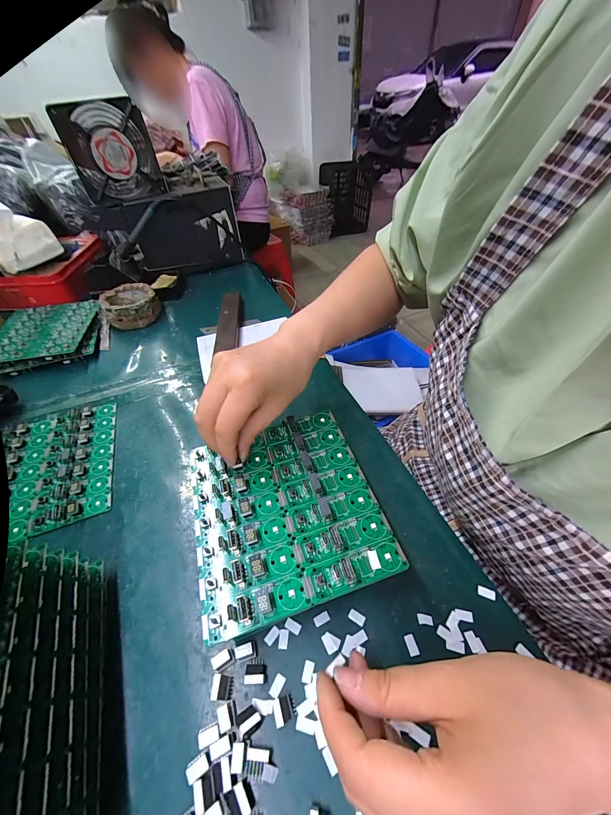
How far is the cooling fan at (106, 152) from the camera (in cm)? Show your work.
Endpoints: (89, 99), (125, 204)
Actual size ≈ 17.2 cm
Apparent size = √((125 − 89)² + (204 − 99)²) = 111 px
Focal length ≈ 300 px
Distance = focal length × actual size ÷ apparent size = 300 × 17.2 ÷ 111 = 46.5 cm
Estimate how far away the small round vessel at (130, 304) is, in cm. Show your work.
Endpoints: (100, 306), (162, 307)
Actual size ≈ 10.4 cm
Apparent size = √((162 − 100)² + (307 − 306)²) = 62 px
Distance = focal length × actual size ÷ apparent size = 300 × 10.4 ÷ 62 = 50.3 cm
